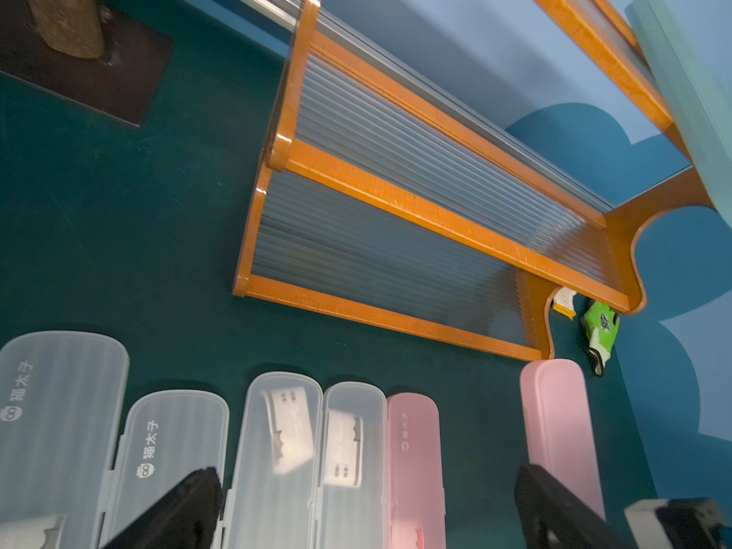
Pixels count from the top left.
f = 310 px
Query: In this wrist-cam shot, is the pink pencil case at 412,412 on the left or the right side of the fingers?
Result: The answer is right.
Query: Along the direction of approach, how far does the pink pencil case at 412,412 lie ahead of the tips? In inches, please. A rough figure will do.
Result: 8 inches along the approach axis.
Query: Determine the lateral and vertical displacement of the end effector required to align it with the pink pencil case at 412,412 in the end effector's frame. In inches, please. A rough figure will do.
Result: It's 2 inches right and 8 inches down in the gripper's frame.
